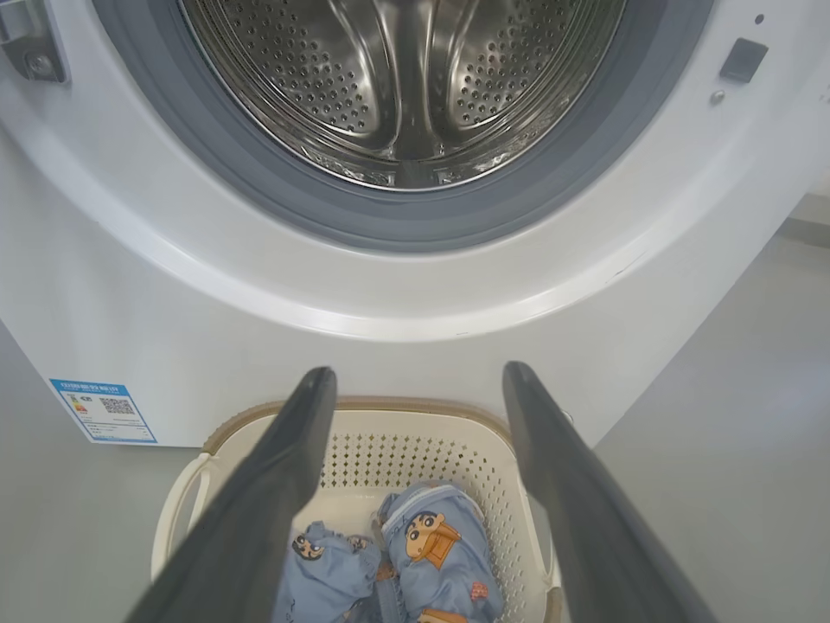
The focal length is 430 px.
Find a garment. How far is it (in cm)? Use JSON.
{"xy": [432, 529], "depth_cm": 36.1}
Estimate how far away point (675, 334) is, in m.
0.376
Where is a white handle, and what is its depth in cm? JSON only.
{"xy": [163, 535], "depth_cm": 27.4}
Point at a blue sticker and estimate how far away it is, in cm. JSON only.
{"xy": [102, 405], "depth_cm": 38.6}
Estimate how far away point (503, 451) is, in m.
0.400
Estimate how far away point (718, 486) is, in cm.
54.6
